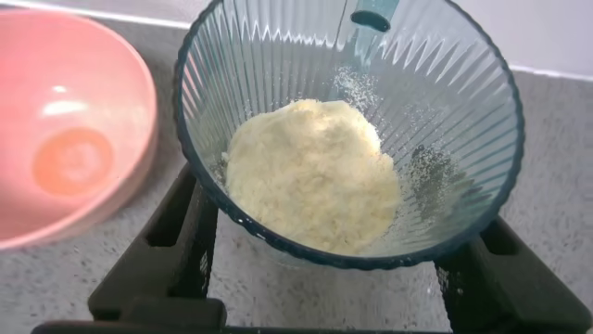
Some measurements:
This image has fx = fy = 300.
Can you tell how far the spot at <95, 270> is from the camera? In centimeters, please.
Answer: About 20.3 centimeters.
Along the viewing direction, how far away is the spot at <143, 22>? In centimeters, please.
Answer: About 28.4 centimeters.
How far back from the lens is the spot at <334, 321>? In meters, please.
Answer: About 0.214 meters.
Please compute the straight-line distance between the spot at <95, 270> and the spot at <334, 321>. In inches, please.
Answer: About 6.7 inches.
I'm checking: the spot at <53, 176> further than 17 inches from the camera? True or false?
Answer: False.
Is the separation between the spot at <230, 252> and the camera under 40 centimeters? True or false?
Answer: True.
